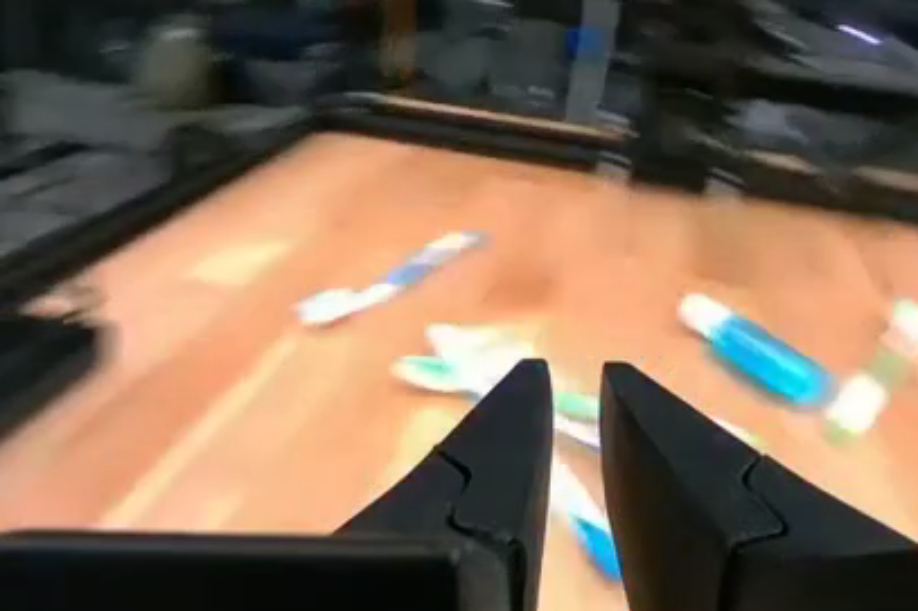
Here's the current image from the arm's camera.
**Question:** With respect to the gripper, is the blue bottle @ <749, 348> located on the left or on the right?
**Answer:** Right.

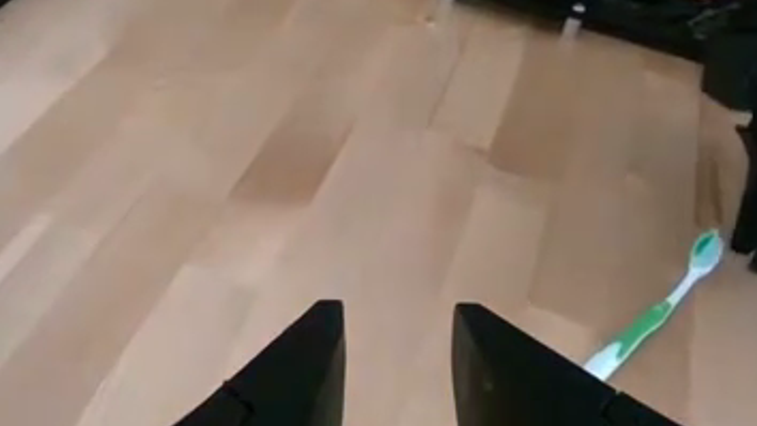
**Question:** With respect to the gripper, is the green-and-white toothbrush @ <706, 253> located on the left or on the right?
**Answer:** Right.

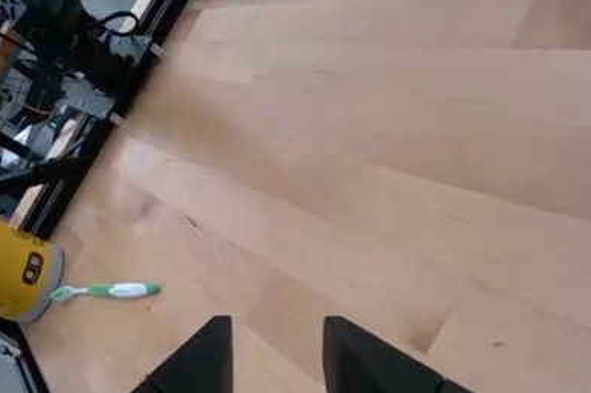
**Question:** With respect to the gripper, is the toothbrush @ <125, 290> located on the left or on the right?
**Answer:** Left.

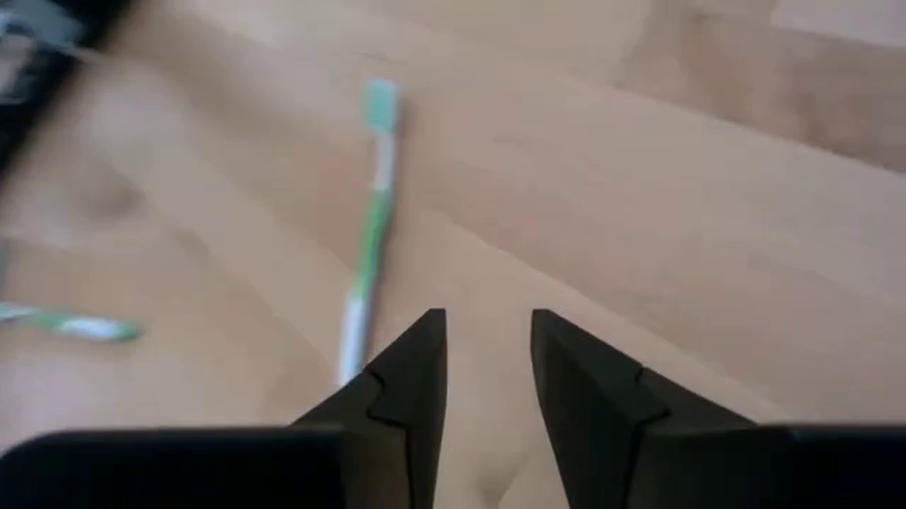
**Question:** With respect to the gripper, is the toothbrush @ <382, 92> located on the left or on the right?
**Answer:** Left.

